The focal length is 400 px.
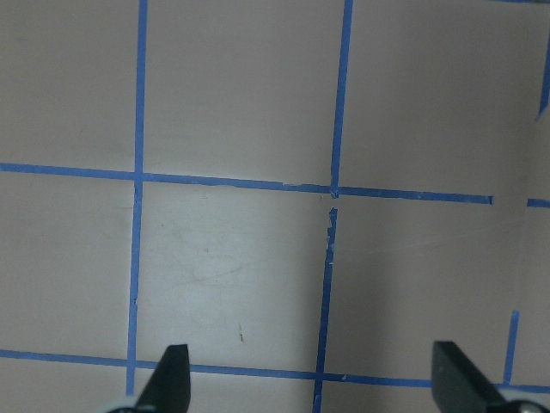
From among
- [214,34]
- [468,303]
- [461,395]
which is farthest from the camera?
[468,303]

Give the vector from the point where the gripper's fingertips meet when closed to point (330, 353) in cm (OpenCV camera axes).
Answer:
(5.5, 12.6, 34.4)

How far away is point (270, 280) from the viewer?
49.6 cm

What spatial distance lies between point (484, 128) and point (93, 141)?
469 millimetres

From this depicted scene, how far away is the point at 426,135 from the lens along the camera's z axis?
18.77 inches

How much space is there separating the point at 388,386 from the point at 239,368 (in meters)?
0.192

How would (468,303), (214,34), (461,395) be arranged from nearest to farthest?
(461,395)
(214,34)
(468,303)

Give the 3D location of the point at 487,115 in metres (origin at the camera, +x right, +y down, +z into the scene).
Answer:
(0.251, -0.110, 0.474)

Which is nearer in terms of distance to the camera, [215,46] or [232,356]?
[215,46]

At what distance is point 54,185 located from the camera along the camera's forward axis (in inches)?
19.09

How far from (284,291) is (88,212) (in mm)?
261

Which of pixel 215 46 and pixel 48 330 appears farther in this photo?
pixel 48 330

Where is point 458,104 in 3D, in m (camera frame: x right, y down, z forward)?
(0.215, -0.123, 0.473)

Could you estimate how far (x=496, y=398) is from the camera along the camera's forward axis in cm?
11.0

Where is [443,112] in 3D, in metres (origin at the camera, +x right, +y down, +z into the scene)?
(0.198, -0.114, 0.474)

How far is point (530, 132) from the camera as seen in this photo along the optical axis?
1.562 ft

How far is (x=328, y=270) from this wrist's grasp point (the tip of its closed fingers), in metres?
0.338

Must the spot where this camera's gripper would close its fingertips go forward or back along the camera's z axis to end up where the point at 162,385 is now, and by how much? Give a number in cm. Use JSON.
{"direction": "back", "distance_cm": 4.3}

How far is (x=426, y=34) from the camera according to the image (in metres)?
0.465

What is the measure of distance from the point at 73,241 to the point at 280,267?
0.845 feet

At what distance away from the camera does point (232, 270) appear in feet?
1.622

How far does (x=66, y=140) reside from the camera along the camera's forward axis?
0.480m

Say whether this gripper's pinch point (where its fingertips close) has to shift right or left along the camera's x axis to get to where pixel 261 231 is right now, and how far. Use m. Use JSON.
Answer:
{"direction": "left", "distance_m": 0.032}

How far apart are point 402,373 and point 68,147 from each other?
50.1cm

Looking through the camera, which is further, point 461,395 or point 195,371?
point 195,371

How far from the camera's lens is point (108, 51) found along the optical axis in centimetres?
46.9

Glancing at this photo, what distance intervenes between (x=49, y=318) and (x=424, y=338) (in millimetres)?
473
